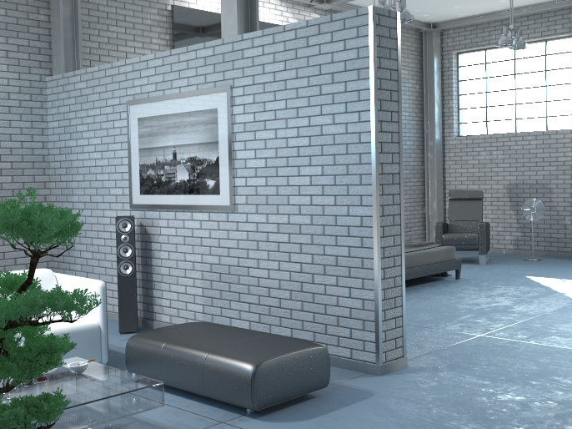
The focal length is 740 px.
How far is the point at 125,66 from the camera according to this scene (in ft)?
23.0

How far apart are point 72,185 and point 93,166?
0.48 m

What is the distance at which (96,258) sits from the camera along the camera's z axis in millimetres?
7560

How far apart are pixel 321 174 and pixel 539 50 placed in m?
7.99

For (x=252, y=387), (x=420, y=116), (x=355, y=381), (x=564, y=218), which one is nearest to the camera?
(x=252, y=387)

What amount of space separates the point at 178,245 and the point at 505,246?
7.37 m

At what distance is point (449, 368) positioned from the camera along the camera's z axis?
5.15m

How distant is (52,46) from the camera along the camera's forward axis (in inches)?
316

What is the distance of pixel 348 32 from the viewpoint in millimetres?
5062

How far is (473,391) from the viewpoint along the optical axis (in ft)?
15.1

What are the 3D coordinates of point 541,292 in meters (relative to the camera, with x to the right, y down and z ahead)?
(2.88, 0.88, 8.22)

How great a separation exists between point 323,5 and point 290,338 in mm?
7213

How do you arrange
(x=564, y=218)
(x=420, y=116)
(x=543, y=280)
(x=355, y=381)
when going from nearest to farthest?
(x=355, y=381), (x=543, y=280), (x=564, y=218), (x=420, y=116)

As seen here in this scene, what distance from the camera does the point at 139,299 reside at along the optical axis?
705cm

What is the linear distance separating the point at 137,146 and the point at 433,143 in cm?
726

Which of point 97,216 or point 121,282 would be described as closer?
point 121,282

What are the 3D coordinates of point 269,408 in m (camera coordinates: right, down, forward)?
(-0.09, 1.15, 4.41)

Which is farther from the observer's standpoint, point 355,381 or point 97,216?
point 97,216

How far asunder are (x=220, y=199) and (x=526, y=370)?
2724 millimetres

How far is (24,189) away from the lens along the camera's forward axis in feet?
26.1

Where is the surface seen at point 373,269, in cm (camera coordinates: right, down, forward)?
(60, 37, 501)

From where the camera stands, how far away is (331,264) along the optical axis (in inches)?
208

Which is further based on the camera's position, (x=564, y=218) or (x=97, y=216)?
(x=564, y=218)
